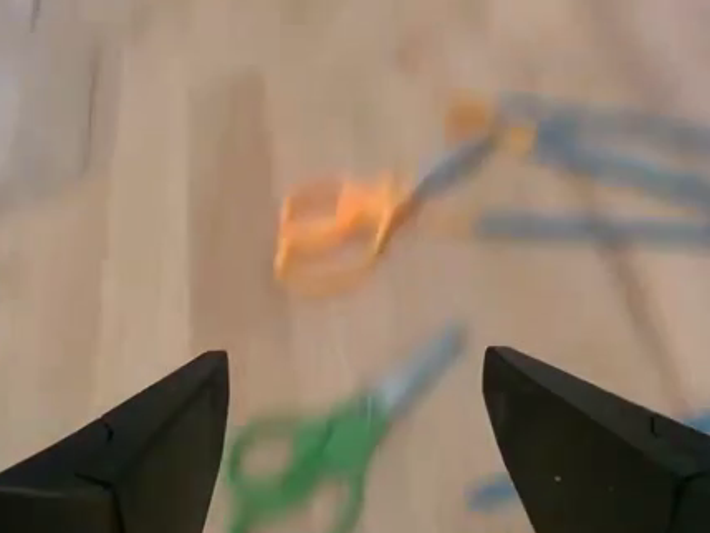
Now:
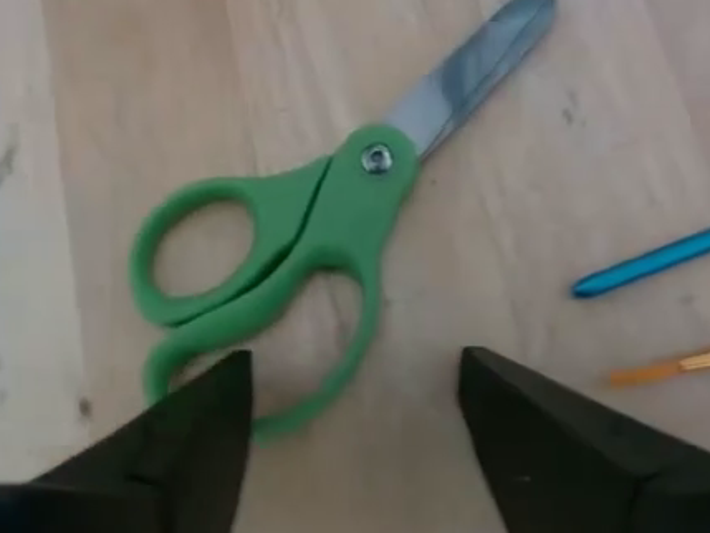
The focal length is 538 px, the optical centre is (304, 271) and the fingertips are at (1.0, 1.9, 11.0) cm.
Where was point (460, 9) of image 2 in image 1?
[419, 330]
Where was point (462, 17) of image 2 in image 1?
[422, 331]
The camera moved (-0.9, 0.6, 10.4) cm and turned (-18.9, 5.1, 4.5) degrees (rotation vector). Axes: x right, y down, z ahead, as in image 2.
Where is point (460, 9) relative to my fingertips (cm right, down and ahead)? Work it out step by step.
Same point in image 1: (419, 330)
Lens distortion: small
Corrected for the turn = (419, 330) rotated by (18.9, -5.1, -4.5) degrees = (368, 143)
Parallax in y = 143 - 9 = 134 px
Pixels from centre = 143 - 271 = -128 px
Depth = (focal length × move down - pixels from centre × move ahead) / parallax = (538 × 0.6 - (-128) × 10.4) / 134 = (322.8 - (-1331.2)) / 134 = 1654 / 134 = 12.3 cm
Right of the camera = (x - centre x) × depth / focal length = (460 - 304) × 12.3 / 538 = 3.6 cm
Down from the camera = (y - centre y) × depth / focal length = (9 - 271) × 12.3 / 538 = -6.0 cm
From the fingertips = (right, down, depth) - fingertips = (3.6, -6.0, 12.3) - (1.0, 1.9, 11.0) = (2.6, -7.9, 1.3) cm
Between the fingers? no
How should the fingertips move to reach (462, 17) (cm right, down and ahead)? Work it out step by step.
Same point in image 1: (422, 331)
Lens distortion: small
Corrected for the turn = (422, 331) rotated by (18.9, -5.1, -4.5) degrees = (371, 144)
Parallax in y = 144 - 17 = 127 px
Pixels from centre = 144 - 271 = -127 px
Depth = (focal length × move down - pixels from centre × move ahead) / parallax = (538 × 0.6 - (-127) × 10.4) / 127 = (322.8 - (-1320.8)) / 127 = 1643.6 / 127 = 12.9 cm
Right of the camera = (x - centre x) × depth / focal length = (462 - 304) × 12.9 / 538 = 3.8 cm
Down from the camera = (y - centre y) × depth / focal length = (17 - 271) × 12.9 / 538 = -6.1 cm
From the fingertips = (right, down, depth) - fingertips = (3.8, -6.1, 12.9) - (1.0, 1.9, 11.0) = (2.8, -8.0, 1.9) cm
Between the fingers? no
